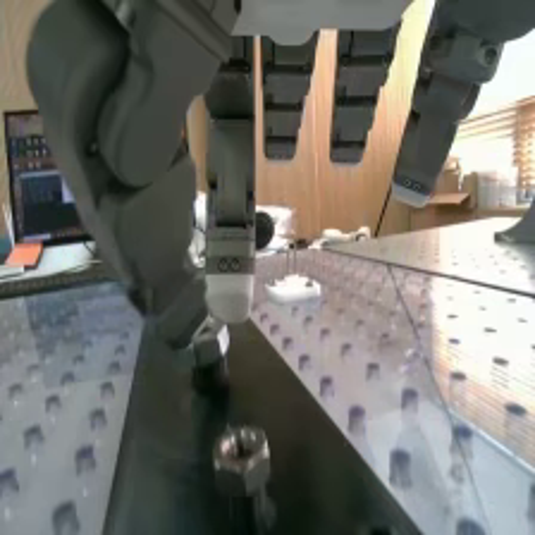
> Give me the range from the camera to the nut seen at (x=242, y=464). Measure in inches.
about 2.9 in
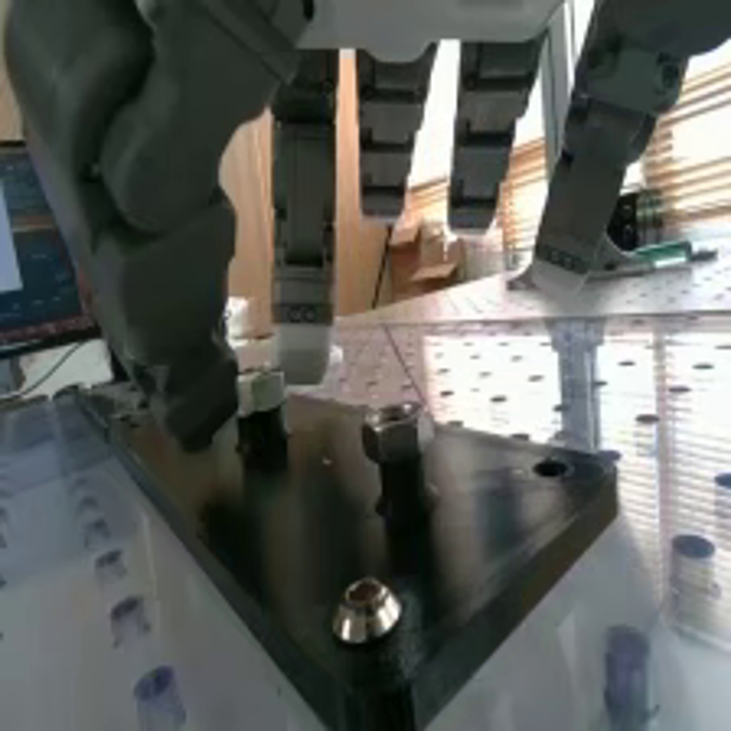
> Give me the range from the camera to the nut seen at (x=399, y=432). Measure in inches.
about 3.4 in
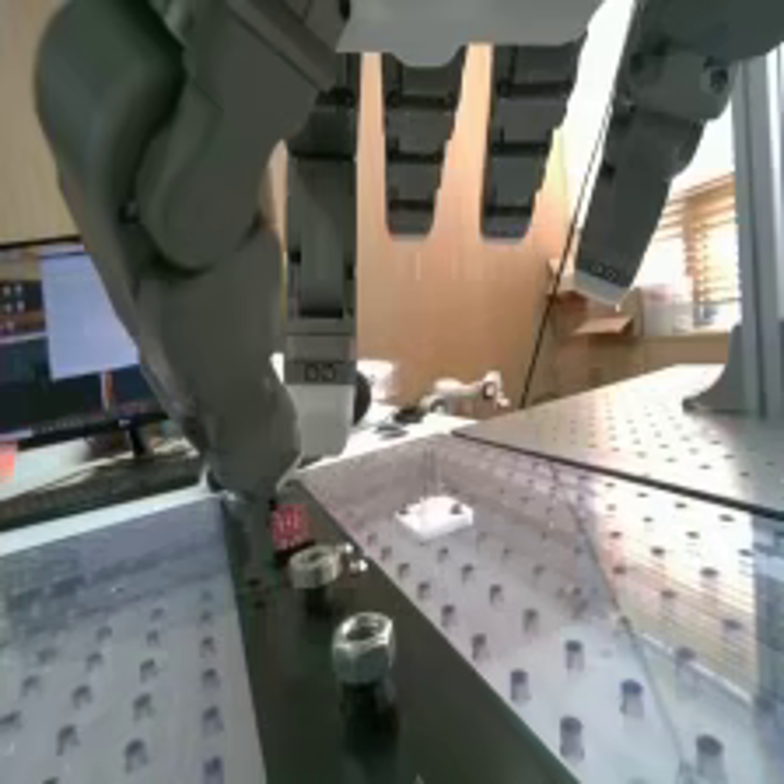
> Give me the range from the camera to the metal nut seen at (x=362, y=645). Measure in inches.
about 5.9 in
